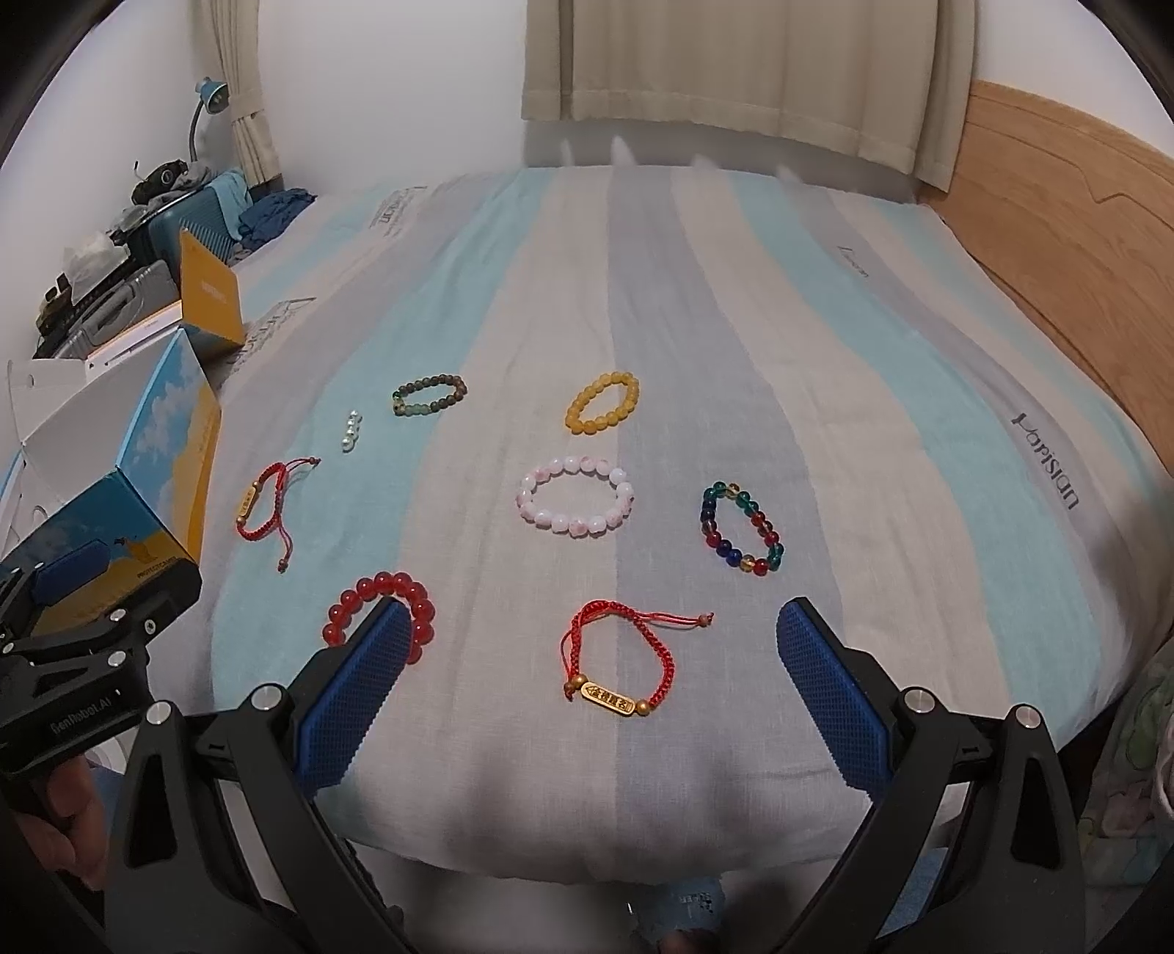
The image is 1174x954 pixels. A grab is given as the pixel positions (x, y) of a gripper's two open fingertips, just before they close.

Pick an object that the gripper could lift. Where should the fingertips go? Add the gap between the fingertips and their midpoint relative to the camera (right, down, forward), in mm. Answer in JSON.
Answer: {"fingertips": [[231, 512], [302, 492]], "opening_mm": 79, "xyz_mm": [-274, 20, 297]}

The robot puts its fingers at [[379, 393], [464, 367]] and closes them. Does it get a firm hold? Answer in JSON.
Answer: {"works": false, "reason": "misses"}

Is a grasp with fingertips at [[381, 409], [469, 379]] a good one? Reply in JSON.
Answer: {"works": true}

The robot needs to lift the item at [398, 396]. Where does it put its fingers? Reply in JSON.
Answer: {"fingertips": [[387, 418], [468, 382]]}

